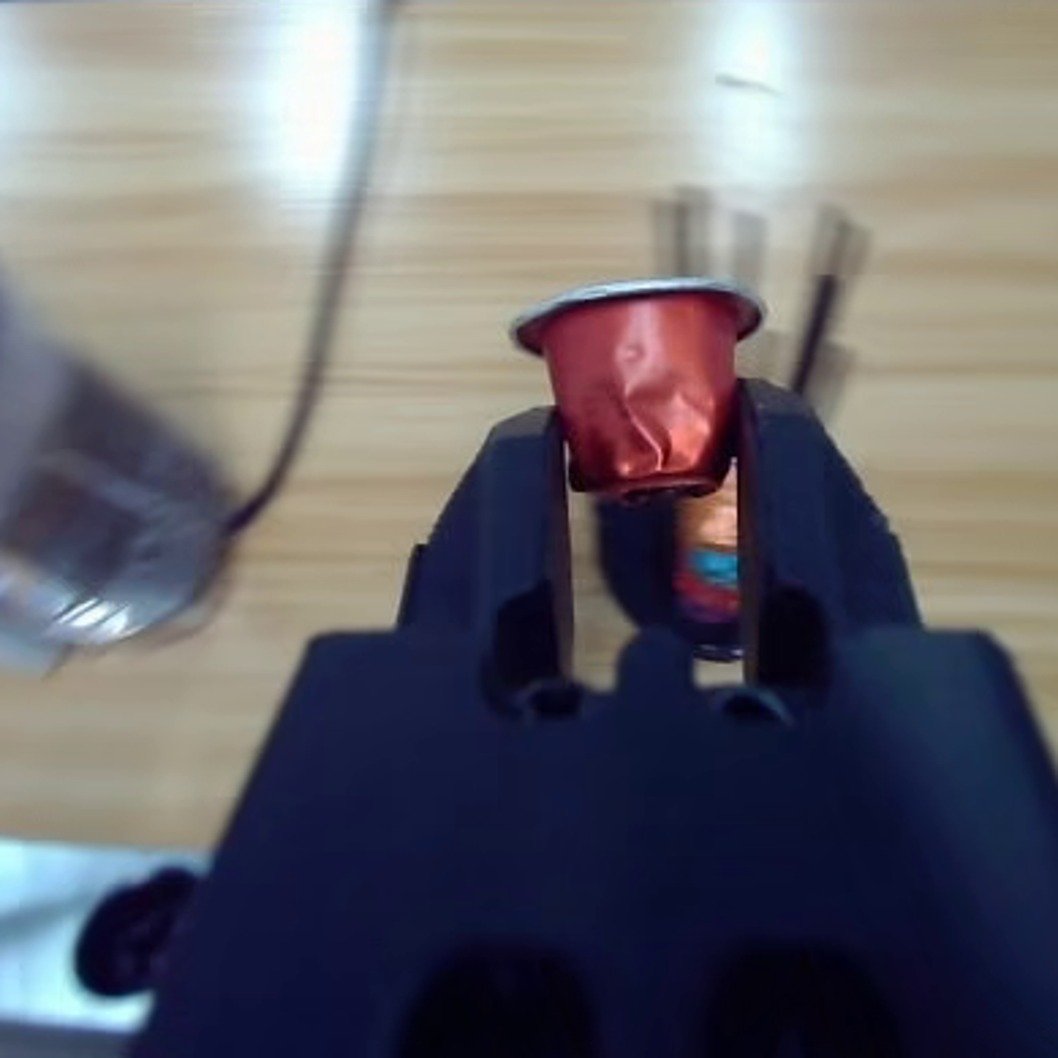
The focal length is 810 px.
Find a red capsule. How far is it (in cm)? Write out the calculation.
Location: (637, 352)
Endpoints: (636, 284), (636, 490)
Apparent size = 490 - 284 = 206 px
Real size ~ 2.9 cm
Distance = focal length * real size / apparent size = 810 * 2.9 / 206 = 11.4 cm
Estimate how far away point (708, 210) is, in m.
0.445
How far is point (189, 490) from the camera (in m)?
0.331
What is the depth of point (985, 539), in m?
0.369
